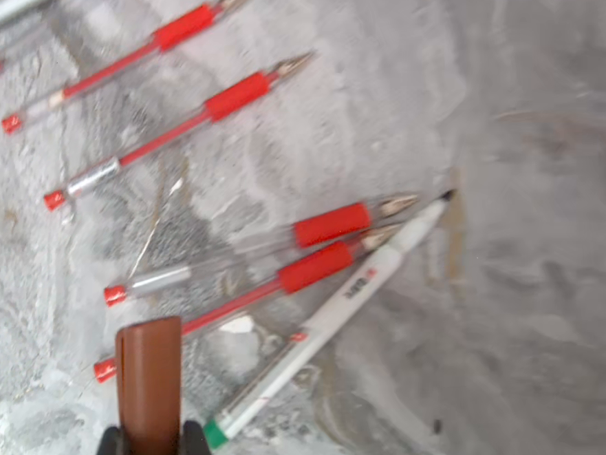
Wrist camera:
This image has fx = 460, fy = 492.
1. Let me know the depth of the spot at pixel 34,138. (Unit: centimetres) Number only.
19.4
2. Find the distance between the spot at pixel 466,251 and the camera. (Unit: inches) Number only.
8.5
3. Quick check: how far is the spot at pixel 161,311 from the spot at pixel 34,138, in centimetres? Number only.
9.9
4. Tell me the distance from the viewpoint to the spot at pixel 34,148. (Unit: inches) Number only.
7.6
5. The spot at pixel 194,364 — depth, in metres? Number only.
0.190
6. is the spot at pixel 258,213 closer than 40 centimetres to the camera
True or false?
True
